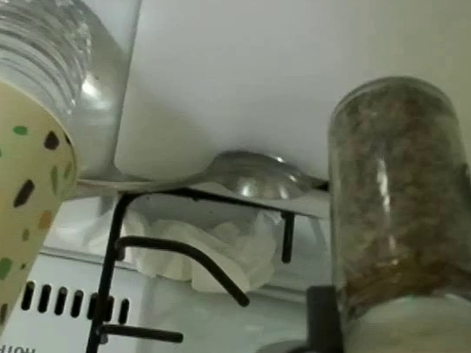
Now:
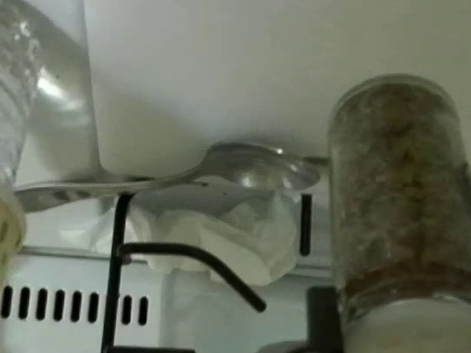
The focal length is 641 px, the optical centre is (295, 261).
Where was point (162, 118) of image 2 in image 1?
[180, 124]
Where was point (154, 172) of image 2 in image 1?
[161, 174]
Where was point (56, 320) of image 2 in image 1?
[40, 311]
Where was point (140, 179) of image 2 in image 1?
[147, 180]
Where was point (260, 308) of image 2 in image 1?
[244, 304]
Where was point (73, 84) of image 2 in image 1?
[108, 86]
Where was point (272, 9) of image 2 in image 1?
[290, 37]
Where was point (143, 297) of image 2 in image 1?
[125, 299]
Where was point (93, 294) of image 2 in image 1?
[78, 291]
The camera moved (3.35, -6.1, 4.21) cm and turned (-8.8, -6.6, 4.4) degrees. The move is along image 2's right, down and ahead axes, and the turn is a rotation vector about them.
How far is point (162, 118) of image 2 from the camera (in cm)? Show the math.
Same point in image 1: (180, 124)
Lens distortion: small
With the camera's turn undone = (180, 124) rotated by (8.8, 6.6, -4.4) degrees = (237, 27)
Parallax in y = 27 - 118 = -91 px
Pixels from centre = 27 - 261 = -234 px
Depth = (focal length · move down - pixels from centre · move ahead) / parallax = (641 · (-6.1) - (-234) · 4.21) / (-91) = (-3910.1 - (-985.14)) / (-91) = -2924.96 / (-91) = 32.1 cm
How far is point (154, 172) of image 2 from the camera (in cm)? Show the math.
Same point in image 1: (161, 174)
Lens distortion: small
With the camera's turn undone = (161, 174) rotated by (8.8, 6.6, -4.4) degrees = (223, 81)
Parallax in y = 81 - 172 = -91 px
Pixels from centre = 81 - 261 = -180 px
Depth = (focal length · move down - pixels from centre · move ahead) / parallax = (641 · (-6.1) - (-180) · 4.21) / (-91) = (-3910.1 - (-757.8)) / (-91) = -3152.3 / (-91) = 34.6 cm
